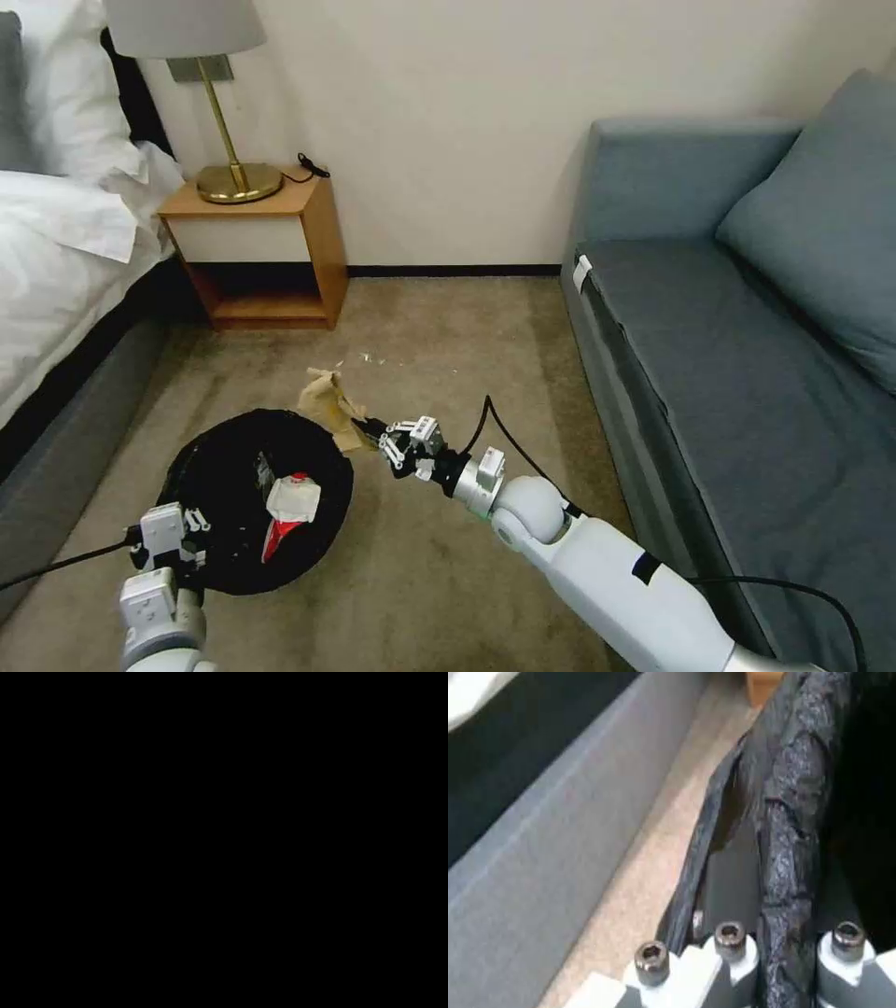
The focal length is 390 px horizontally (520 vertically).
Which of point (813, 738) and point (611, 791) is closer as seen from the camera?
point (813, 738)

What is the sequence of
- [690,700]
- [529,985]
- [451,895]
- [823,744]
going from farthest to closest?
[690,700] → [529,985] → [451,895] → [823,744]

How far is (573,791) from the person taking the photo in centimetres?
62.1

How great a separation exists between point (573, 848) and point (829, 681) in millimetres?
561

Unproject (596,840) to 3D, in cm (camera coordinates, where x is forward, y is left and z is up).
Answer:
(66.7, 12.0, 0.0)

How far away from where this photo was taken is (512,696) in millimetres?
531

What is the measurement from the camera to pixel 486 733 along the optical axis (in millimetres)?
511

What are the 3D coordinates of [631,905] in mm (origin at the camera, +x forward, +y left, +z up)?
(659, 63, -80)

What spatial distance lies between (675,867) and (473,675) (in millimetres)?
357

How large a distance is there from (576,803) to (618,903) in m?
0.140

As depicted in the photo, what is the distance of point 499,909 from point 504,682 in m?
0.209

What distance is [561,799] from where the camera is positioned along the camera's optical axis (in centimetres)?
60.4

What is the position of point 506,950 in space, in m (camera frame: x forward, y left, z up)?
(0.547, 0.211, -0.108)

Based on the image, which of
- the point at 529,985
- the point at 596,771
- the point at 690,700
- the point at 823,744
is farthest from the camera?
the point at 690,700

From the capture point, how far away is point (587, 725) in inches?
26.03

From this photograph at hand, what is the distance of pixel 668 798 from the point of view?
81.9cm

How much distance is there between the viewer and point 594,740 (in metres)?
0.658

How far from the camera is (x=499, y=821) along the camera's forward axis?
54.8 centimetres

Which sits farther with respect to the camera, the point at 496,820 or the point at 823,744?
the point at 496,820

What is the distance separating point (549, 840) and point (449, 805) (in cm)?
13.1

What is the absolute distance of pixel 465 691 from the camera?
452 mm

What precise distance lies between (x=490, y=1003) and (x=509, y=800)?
197mm

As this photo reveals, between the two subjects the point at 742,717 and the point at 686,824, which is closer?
the point at 686,824
